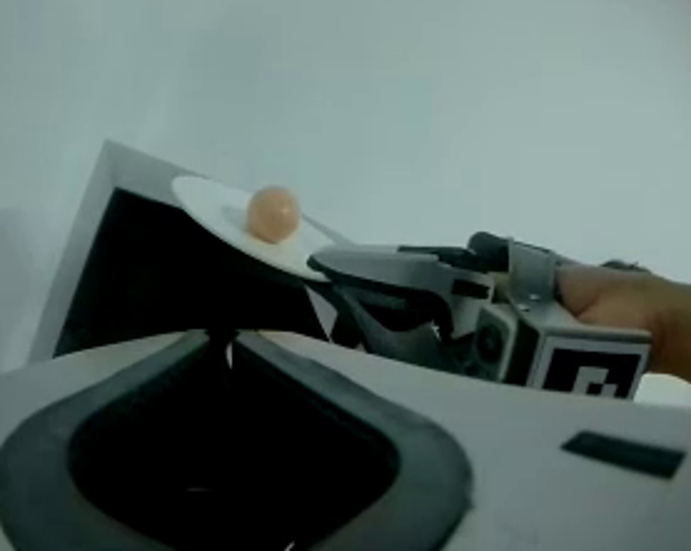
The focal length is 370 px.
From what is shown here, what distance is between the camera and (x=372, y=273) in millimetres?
256

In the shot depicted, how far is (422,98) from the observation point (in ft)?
3.28

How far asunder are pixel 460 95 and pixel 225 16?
705 mm

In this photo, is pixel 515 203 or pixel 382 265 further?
pixel 515 203

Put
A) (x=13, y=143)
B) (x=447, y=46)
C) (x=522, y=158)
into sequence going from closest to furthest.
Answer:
(x=13, y=143) < (x=447, y=46) < (x=522, y=158)

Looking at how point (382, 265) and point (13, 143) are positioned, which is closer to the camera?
point (382, 265)

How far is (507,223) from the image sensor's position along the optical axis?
3.879 ft

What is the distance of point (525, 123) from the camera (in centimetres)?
110.5

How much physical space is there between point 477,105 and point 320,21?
1.702ft

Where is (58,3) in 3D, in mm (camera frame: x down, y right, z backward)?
(-447, -477, -399)

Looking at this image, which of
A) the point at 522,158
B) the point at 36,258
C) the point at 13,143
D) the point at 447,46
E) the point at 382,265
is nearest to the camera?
the point at 382,265

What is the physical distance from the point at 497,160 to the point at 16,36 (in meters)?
1.23

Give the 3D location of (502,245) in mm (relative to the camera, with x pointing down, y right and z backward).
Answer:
(-16, 105, -263)

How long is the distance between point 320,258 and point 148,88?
33.76 inches

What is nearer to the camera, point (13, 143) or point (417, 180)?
point (13, 143)

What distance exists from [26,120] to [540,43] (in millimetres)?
1420

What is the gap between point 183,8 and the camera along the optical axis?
2.463 feet

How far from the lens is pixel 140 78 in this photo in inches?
30.78

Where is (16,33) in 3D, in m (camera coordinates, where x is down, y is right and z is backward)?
(-0.350, -0.499, -0.347)

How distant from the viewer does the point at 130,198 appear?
0.22 m

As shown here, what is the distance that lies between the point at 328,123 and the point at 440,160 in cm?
34.1

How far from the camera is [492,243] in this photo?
0.27 m

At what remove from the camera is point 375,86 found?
956 millimetres
